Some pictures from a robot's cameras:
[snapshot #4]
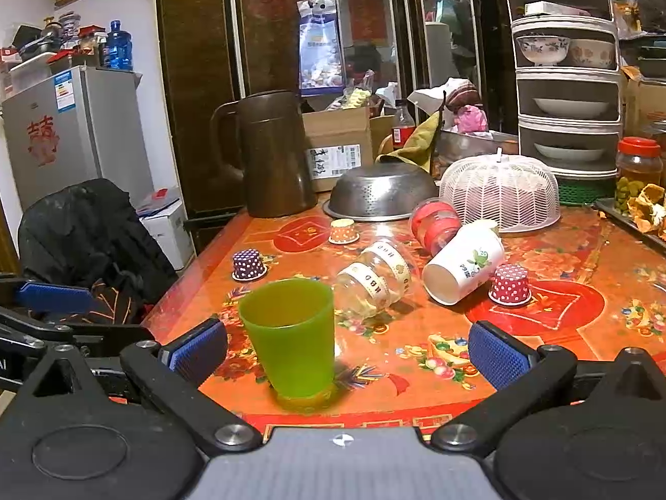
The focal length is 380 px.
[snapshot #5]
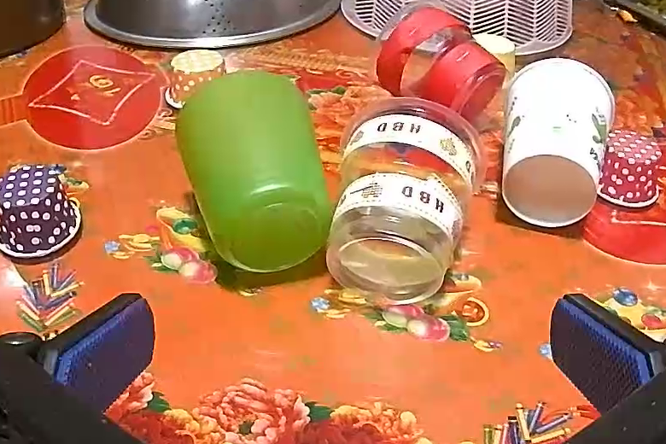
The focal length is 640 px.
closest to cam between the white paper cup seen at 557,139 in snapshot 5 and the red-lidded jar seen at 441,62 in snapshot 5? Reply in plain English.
The nearer one is the white paper cup.

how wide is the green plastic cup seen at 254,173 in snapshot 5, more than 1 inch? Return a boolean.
True

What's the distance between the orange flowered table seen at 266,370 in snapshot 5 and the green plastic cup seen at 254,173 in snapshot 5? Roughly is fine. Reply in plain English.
The distance is about 3 inches.

